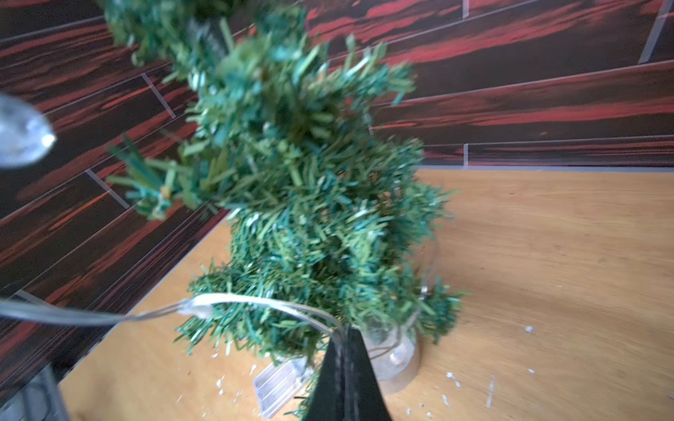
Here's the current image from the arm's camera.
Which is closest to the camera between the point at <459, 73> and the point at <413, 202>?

point at <413, 202>

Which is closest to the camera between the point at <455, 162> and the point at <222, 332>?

point at <222, 332>

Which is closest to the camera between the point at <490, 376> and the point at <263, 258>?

point at <263, 258>

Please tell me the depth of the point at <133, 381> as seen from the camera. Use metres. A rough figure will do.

0.42

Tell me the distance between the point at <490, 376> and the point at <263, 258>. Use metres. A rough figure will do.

0.29

